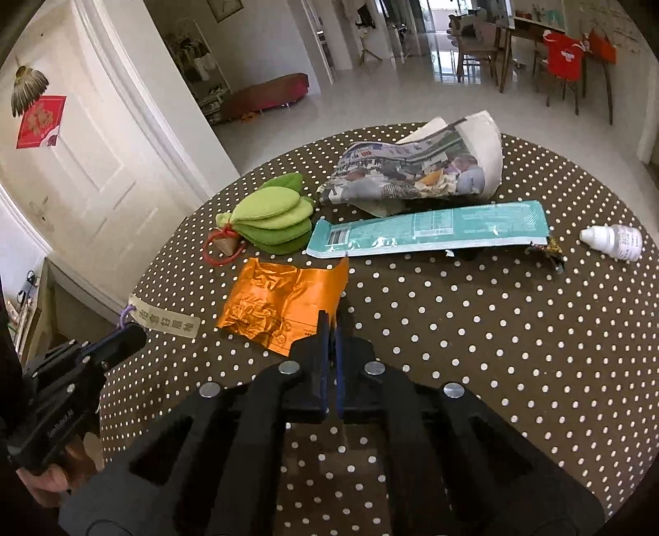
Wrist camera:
Of the point at x=455, y=168 and the point at x=289, y=218, the one farther from the camera is the point at x=289, y=218.
The distance between the lens and the point at x=352, y=365 is 3.4 inches.
Of the point at x=480, y=143 and the point at x=315, y=419, the camera is closer to the point at x=315, y=419.
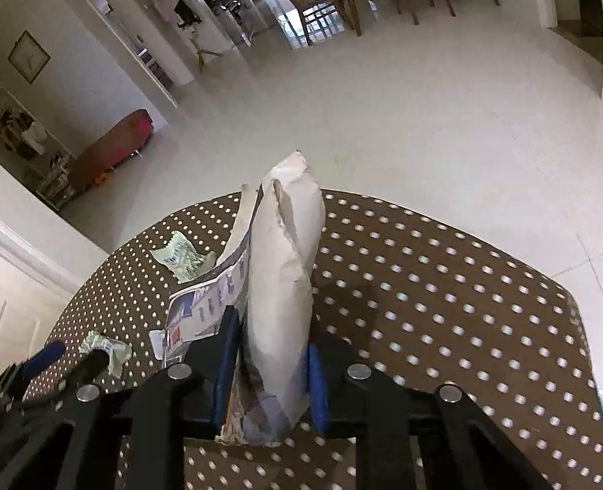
Of the point at x=162, y=91 and the point at x=46, y=306, the one farther from the camera is the point at x=162, y=91.
The distance between the lens and the point at x=501, y=192 is 36.7 inches.
Of the point at x=130, y=146 and the point at x=281, y=192, the camera is closer to the point at x=281, y=192.
